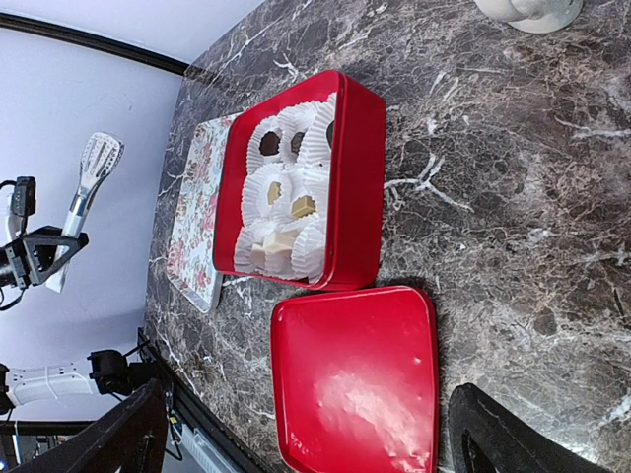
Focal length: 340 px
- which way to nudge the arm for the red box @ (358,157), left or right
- Should be right.
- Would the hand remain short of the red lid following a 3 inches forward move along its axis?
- Yep
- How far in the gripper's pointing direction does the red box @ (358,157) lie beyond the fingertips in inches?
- Still 7.8 inches.
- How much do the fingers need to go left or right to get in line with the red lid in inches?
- 1.7 inches right, roughly.
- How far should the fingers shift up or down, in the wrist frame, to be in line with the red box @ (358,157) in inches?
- 1.3 inches up in the tool frame.
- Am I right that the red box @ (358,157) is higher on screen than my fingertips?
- Yep.
